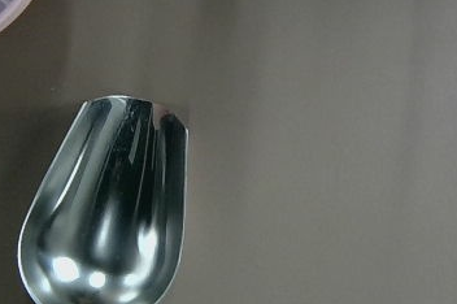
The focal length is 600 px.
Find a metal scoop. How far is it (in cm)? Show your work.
Position in the image: (108, 217)
Edge pixels: (18, 243), (154, 303)
Span in the image = sqrt((154 - 18)^2 + (303 - 243)^2) = 149 px
Actual span ≈ 9.3 cm
Depth = focal length * actual span / span in the image = 600 * 9.3 / 149 = 37.4 cm
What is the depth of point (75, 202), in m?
0.379
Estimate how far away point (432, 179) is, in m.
0.436
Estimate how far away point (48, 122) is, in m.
0.403
